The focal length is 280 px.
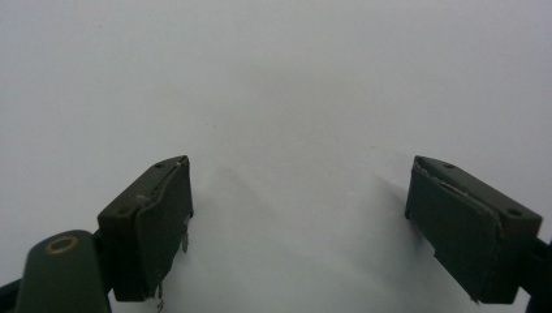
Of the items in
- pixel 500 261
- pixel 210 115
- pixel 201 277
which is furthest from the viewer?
pixel 210 115

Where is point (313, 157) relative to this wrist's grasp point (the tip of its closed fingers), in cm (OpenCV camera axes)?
(0.9, -0.6, 2.4)

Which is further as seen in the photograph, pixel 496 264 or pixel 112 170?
pixel 112 170

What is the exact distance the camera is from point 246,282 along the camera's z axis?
0.369ft

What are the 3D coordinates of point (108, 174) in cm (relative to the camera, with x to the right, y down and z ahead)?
(-7.4, 0.8, 12.5)

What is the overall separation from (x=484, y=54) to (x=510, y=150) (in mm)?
68

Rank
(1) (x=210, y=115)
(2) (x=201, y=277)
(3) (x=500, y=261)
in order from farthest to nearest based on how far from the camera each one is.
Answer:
(1) (x=210, y=115)
(2) (x=201, y=277)
(3) (x=500, y=261)

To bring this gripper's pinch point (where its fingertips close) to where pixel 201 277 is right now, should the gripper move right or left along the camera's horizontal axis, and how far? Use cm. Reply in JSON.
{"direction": "left", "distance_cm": 3.8}

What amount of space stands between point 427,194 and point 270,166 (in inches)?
2.67

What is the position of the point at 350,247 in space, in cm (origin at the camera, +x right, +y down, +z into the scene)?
(3.2, 3.8, 11.9)

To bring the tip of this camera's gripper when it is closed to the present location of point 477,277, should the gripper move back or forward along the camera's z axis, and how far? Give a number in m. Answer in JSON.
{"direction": "back", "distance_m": 0.043}

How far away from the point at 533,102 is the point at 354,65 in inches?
4.00

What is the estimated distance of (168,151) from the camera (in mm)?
134

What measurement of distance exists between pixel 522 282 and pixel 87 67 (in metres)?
0.20

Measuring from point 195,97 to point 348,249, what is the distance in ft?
0.34

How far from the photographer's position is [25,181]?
11.9cm

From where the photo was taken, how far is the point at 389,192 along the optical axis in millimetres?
132

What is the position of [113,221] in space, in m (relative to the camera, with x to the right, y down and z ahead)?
(-0.036, 0.014, 0.063)

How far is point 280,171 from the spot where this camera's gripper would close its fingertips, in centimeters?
2.1

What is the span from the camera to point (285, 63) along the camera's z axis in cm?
16.2

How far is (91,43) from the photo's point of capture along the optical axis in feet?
0.52

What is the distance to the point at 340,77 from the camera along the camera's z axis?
159 mm

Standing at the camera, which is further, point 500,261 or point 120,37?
point 120,37

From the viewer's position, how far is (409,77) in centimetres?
16.2

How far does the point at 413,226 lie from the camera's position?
12.6cm

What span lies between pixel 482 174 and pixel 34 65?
0.24 meters
